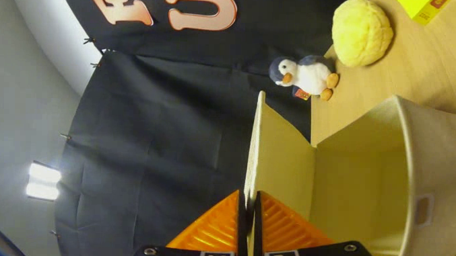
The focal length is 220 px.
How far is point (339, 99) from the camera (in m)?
0.659
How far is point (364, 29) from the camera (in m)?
0.389
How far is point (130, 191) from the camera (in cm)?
86.8
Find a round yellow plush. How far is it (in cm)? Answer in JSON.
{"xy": [362, 33], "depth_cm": 39.5}
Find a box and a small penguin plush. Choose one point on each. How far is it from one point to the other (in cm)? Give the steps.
Box: at (380, 184), depth ≈ 32.8 cm
Small penguin plush: at (308, 74), depth ≈ 65.6 cm
Difference in the image plane ≈ 27.5 cm
Depth difference = 65.6 - 32.8 = 32.8 cm
Total distance = √(difference in the image plane² + depth difference²) = √(27.5² + 32.8²) = 42.8 cm
